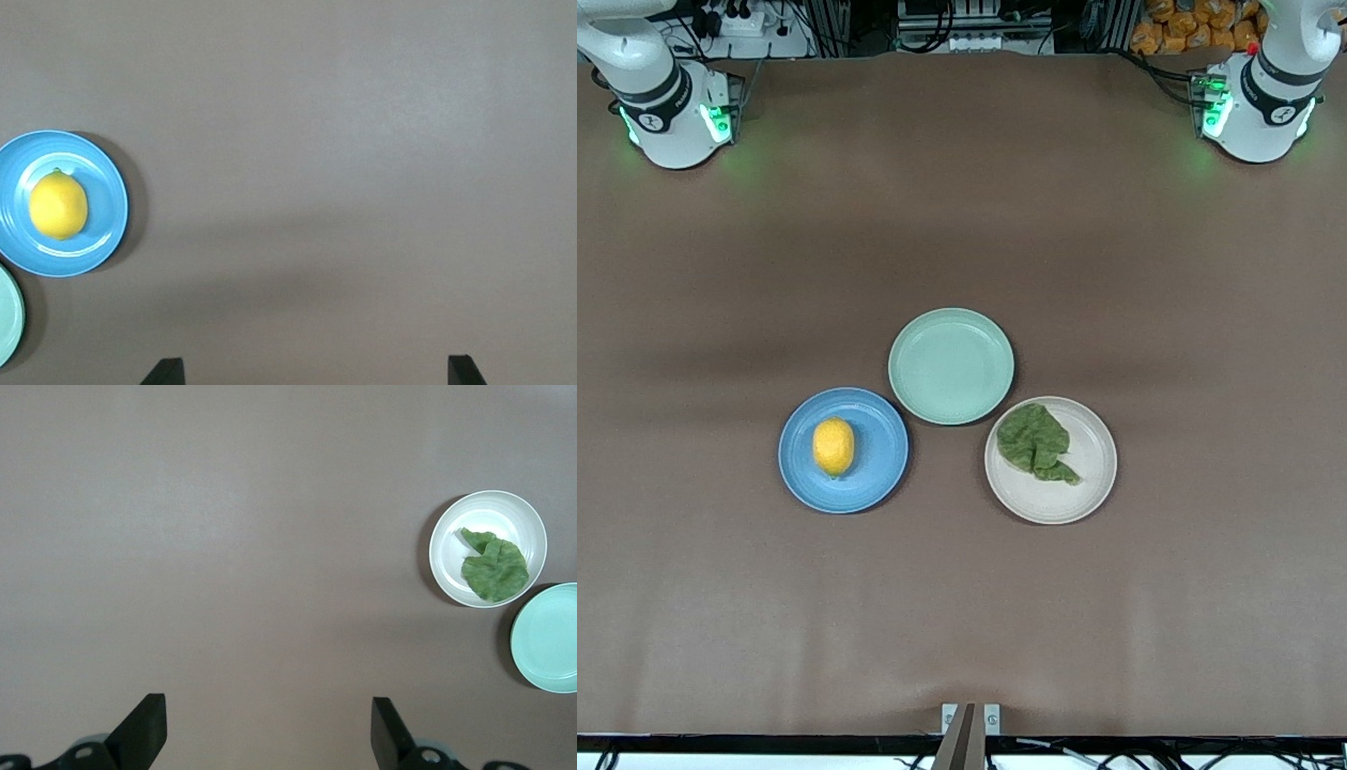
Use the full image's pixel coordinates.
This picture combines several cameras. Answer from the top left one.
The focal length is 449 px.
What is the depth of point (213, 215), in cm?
61.4
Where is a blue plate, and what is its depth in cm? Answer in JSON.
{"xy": [103, 211], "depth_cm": 60.4}
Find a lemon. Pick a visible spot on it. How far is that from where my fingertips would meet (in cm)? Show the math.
Where the fingertips would meet: at (317, 362), depth ~ 16.4 cm
Lemon: at (60, 206), depth ~ 55.4 cm
Ahead = object depth - fingertip depth = 55.4 - 16.4 = 39.0 cm
Right of the fingertips ~ -34.7 cm
Down from the fingertips ~ -5.1 cm
Straight-line distance = sqrt(ahead**2 + right**2 + down**2) = sqrt(39.0**2 + (-34.7)**2 + (-5.1)**2) = 52.5 cm
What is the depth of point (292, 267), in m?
0.621
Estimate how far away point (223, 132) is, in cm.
60.3
